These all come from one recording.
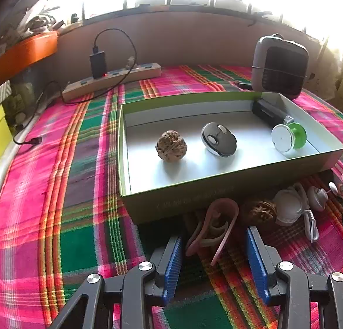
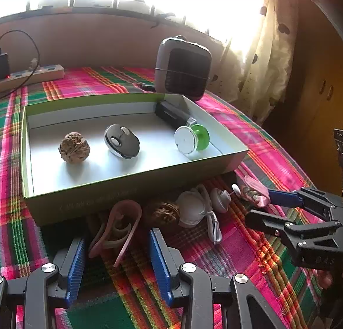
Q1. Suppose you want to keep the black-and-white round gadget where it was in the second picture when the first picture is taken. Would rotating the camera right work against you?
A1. No.

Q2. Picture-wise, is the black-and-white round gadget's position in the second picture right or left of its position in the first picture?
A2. Left.

